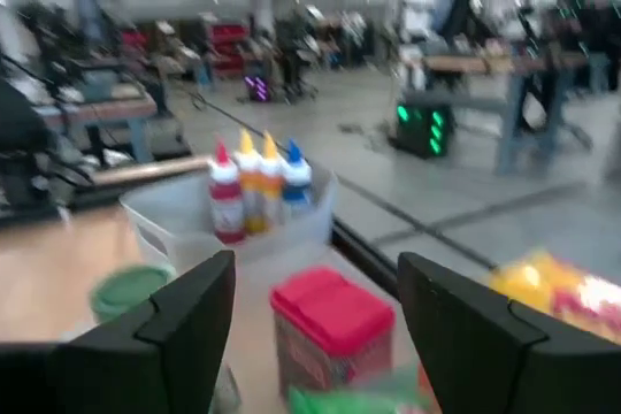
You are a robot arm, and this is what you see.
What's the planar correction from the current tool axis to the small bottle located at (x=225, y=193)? 7.5 centimeters left, 7.7 centimeters down.
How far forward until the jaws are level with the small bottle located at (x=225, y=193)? 28.9 centimeters.
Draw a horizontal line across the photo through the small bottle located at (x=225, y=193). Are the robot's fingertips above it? No.
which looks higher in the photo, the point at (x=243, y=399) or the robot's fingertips The robot's fingertips.
